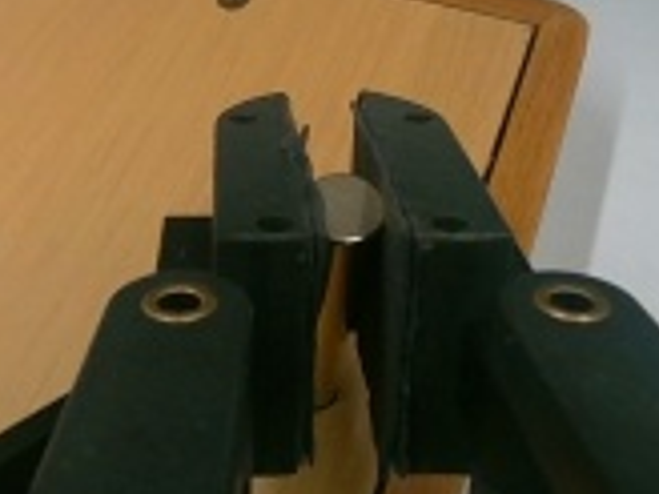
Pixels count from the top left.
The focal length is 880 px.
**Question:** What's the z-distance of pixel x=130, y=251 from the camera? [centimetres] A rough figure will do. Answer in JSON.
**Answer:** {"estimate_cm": 13}

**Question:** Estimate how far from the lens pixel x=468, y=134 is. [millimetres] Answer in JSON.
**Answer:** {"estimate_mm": 134}

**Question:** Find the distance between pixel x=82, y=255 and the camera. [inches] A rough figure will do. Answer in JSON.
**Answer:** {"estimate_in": 5}

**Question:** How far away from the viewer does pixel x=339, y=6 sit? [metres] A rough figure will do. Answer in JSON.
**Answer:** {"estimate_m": 0.16}

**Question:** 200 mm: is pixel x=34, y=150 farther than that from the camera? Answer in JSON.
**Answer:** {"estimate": false}

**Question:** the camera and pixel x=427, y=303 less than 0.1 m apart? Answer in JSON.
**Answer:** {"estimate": true}

